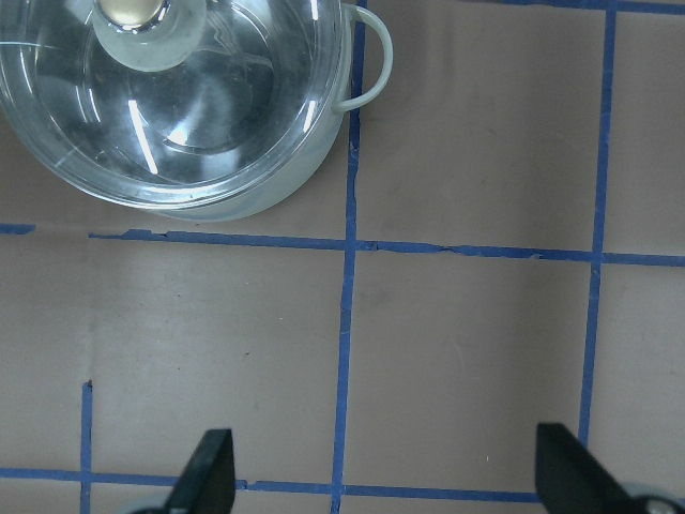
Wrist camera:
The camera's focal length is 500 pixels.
[request] Would nudging the lid at [161, 104] leftward in the camera's view give it more room from the pot handle at [340, 106]? Format: JSON
[reply] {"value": "yes"}
[request] From the camera's view, is the claim 'the lid at [161, 104] is not left of the pot handle at [340, 106]' mistaken? Format: JSON
[reply] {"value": "yes"}
